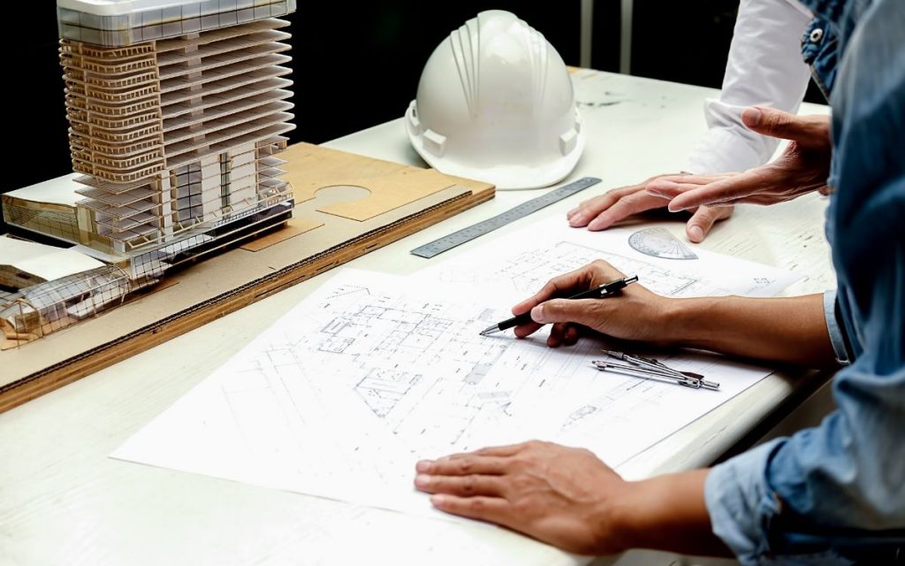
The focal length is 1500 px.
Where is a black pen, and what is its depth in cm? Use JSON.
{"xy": [580, 295], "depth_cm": 139.7}
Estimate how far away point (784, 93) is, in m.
1.855
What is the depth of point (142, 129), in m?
1.429
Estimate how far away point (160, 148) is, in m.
1.453
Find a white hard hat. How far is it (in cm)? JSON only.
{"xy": [497, 106], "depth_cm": 184.7}
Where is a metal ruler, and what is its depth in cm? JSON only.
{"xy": [502, 218], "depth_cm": 173.8}
